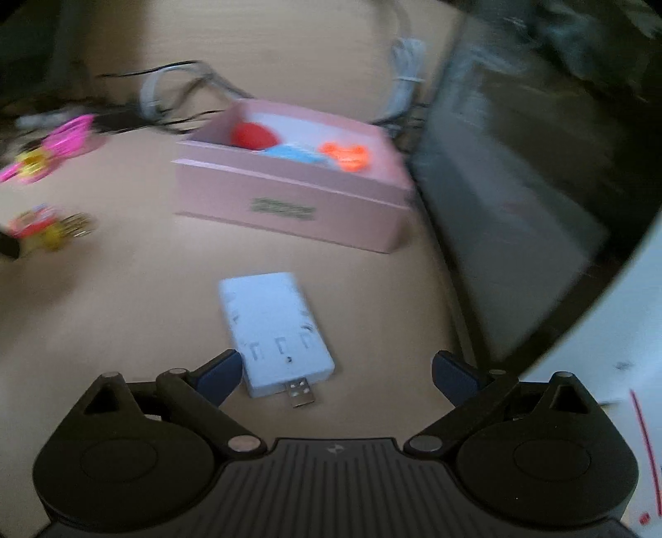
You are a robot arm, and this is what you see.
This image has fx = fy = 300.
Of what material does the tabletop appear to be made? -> Wood or wood laminate
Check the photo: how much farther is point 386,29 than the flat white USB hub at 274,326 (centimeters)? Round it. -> Approx. 17 centimeters
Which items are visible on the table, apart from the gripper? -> White USB device, pink box, cables, colourful trinkets, dark glossy panel
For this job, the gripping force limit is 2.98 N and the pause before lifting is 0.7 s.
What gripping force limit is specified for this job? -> 2.98 N
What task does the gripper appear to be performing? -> Approaching a small object to grasp it
